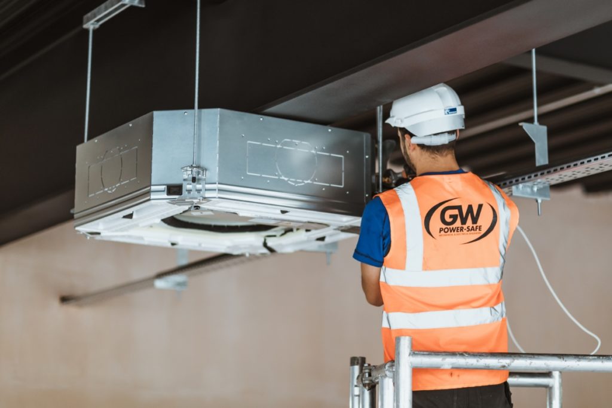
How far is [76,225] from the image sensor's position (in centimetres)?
407

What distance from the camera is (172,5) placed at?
4637mm

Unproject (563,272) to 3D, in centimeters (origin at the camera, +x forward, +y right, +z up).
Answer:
(1118, 339, -90)

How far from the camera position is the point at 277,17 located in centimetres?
399

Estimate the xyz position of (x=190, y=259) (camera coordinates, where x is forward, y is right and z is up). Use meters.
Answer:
(9.56, -1.30, -0.63)

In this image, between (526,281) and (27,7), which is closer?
(27,7)

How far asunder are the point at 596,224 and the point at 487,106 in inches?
182

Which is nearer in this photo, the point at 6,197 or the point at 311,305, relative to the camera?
the point at 6,197

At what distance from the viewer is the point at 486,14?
2834mm

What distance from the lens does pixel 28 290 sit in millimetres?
8539

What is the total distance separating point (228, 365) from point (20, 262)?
8.09 feet

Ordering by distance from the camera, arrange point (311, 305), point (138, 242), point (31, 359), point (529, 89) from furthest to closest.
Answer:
point (311, 305)
point (31, 359)
point (529, 89)
point (138, 242)

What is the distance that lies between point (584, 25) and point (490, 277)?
0.94m

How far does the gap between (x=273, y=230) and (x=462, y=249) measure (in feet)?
5.49

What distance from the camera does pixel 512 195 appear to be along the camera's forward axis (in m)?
3.81

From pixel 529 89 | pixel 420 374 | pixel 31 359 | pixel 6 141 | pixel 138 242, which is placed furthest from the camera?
pixel 31 359

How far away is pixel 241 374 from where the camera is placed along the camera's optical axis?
937 centimetres

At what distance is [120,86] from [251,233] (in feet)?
4.05

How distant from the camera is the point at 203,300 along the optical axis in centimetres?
934

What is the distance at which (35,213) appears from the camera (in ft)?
19.3

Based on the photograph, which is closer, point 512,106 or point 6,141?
point 6,141

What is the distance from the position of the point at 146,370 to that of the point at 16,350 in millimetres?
1325

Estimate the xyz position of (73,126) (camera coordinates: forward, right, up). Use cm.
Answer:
(520, -143, 47)
